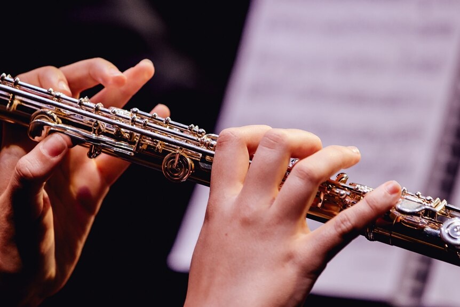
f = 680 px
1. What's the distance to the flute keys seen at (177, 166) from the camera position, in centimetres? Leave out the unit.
34.7
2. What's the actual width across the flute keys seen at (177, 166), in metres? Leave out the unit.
0.016
